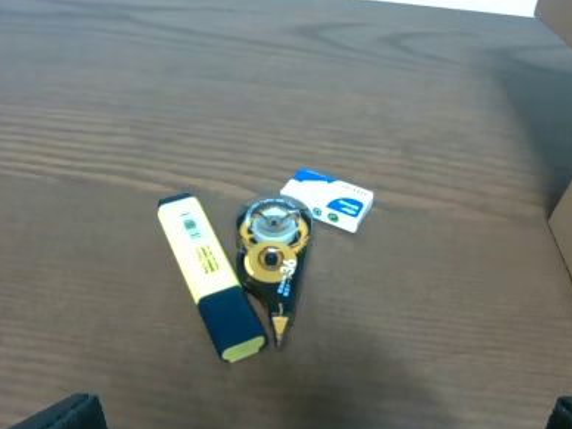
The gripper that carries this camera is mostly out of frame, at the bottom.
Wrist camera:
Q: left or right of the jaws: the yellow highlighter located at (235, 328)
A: Left
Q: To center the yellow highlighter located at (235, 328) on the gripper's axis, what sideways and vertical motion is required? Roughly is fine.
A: Left by 4 cm, down by 6 cm
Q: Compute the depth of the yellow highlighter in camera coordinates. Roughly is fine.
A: Approximately 24 cm
